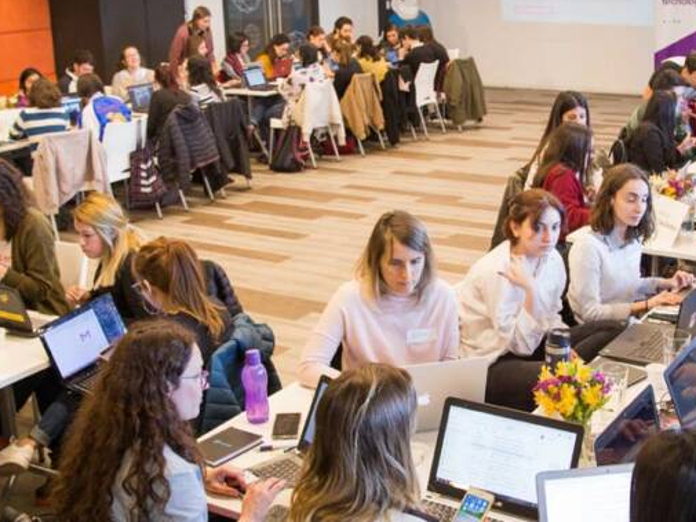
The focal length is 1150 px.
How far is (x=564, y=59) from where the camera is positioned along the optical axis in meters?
16.6

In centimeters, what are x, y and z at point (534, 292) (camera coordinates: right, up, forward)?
(72, -12, 440)

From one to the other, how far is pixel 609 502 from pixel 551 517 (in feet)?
0.50

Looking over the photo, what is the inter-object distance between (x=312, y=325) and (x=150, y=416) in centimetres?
395

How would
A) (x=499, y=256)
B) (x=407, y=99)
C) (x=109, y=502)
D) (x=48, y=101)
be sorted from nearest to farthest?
1. (x=109, y=502)
2. (x=499, y=256)
3. (x=48, y=101)
4. (x=407, y=99)

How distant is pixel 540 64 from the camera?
55.2 feet

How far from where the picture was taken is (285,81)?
11.4 meters

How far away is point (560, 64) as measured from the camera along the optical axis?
54.6ft

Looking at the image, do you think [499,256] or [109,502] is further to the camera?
[499,256]

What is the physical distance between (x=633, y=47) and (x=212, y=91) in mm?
7700

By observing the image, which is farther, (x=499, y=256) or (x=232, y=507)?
(x=499, y=256)

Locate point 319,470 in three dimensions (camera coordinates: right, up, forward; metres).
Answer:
(-0.06, -0.45, 2.48)

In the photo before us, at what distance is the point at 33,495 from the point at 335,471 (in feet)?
8.68

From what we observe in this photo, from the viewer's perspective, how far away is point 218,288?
14.4 feet

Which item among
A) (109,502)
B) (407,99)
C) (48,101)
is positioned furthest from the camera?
(407,99)

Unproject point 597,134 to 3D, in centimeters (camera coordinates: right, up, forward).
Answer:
(279, 142, 1284)

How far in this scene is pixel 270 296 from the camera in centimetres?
737

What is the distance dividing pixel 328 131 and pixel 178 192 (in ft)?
7.17

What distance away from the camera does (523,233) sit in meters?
4.37

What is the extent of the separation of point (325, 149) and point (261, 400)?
8.60 meters

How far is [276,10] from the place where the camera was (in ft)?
52.4

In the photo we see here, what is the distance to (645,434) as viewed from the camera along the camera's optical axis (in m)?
3.22

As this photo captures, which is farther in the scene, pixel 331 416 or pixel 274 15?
pixel 274 15
